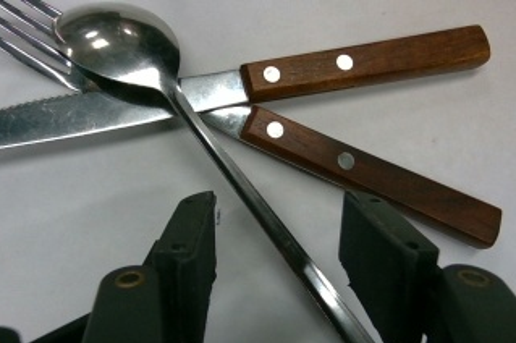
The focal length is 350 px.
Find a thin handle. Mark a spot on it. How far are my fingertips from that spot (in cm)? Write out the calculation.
Where the fingertips would meet: at (282, 214), depth ≈ 11.2 cm
Thin handle: at (452, 50), depth ≈ 13.2 cm
Ahead = object depth - fingertip depth = 13.2 - 11.2 = 2.0 cm
Right of the fingertips ≈ 6.6 cm
Down from the fingertips ≈ -6.1 cm
Distance = sqrt(ahead^2 + right^2 + down^2) = sqrt(2.0^2 + 6.6^2 + (-6.1)^2) = 9.2 cm
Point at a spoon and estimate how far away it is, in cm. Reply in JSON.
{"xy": [115, 39], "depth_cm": 11.6}
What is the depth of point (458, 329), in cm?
5.6
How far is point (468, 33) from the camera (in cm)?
13.3
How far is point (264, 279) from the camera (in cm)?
12.1
